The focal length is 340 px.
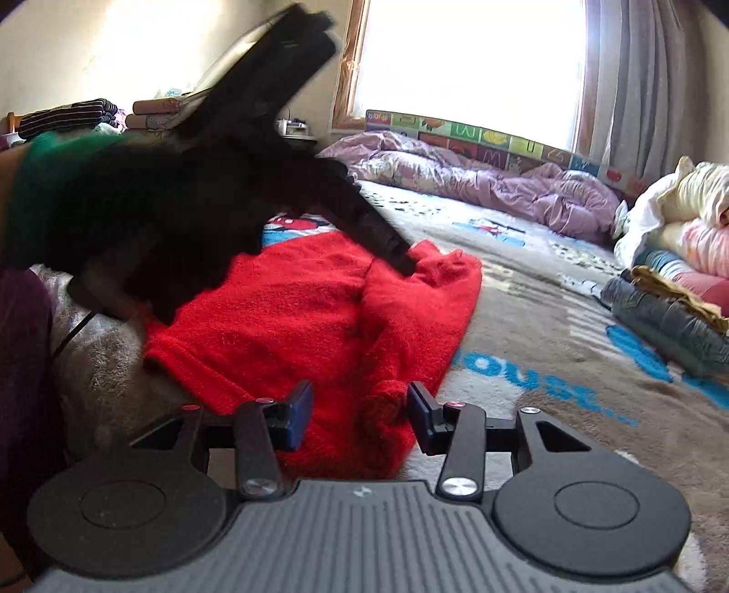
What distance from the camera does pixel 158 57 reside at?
1324mm

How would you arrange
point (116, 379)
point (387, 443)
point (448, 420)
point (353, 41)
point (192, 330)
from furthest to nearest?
1. point (353, 41)
2. point (192, 330)
3. point (116, 379)
4. point (387, 443)
5. point (448, 420)

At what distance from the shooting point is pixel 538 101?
1481mm

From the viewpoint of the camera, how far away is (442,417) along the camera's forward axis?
0.330ft

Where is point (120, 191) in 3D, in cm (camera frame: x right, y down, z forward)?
(-10.0, -4.8, 11.0)

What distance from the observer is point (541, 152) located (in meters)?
1.496

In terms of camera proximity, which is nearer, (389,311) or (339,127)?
(389,311)

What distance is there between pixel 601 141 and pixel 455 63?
0.952m

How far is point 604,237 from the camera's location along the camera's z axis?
1172 mm

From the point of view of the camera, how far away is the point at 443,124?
1679 mm

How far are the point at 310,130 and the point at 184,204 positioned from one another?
2.254 meters

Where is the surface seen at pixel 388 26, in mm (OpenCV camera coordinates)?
(180, -1789, 1619)

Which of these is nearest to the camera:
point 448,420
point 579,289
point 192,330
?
point 448,420

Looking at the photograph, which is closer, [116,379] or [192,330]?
[116,379]

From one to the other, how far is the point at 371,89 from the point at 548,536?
229.1cm

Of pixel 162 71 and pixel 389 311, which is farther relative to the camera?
pixel 162 71

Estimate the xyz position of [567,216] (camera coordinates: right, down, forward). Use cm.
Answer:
(87.7, -37.8, 120.8)

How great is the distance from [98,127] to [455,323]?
0.684 m

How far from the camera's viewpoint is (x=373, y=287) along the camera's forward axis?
0.937 feet

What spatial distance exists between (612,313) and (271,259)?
0.477m

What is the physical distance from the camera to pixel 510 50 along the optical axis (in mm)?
1412

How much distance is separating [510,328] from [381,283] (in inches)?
5.32

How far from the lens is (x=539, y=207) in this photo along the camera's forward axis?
4.371 feet
